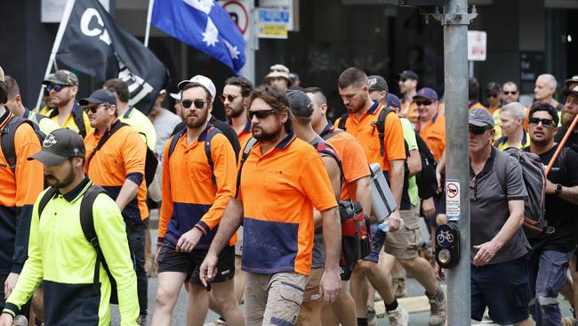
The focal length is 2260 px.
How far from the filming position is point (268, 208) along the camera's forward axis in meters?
13.5

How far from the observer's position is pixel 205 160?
1596 centimetres

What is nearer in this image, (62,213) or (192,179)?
(62,213)

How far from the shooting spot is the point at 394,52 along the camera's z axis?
52437mm

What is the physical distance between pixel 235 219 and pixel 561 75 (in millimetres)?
41775

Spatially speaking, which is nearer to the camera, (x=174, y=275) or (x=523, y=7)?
(x=174, y=275)

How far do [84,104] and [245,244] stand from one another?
14.3 ft

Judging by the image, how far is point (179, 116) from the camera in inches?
1111

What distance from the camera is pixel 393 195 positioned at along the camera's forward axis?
60.6ft

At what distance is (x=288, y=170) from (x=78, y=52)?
9.55m

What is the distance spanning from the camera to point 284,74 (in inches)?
1074

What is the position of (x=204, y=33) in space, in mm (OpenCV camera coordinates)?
(-930, -1431, 25031)

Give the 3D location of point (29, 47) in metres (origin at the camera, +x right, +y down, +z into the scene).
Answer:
(-3.83, -1.70, 33.44)

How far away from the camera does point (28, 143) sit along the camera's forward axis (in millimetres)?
15062

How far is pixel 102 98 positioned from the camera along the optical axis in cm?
1775

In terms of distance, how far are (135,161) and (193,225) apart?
4.89 feet

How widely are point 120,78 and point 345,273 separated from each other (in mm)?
6950

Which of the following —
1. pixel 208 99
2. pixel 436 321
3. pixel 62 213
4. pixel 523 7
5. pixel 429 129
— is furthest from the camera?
pixel 523 7

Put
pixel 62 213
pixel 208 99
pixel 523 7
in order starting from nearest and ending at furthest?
1. pixel 62 213
2. pixel 208 99
3. pixel 523 7

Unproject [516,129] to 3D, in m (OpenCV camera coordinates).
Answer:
(1.94, -0.29, 19.36)

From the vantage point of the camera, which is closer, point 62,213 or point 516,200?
point 62,213

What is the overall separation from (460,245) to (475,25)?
39.7m

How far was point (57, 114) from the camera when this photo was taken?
67.6 ft
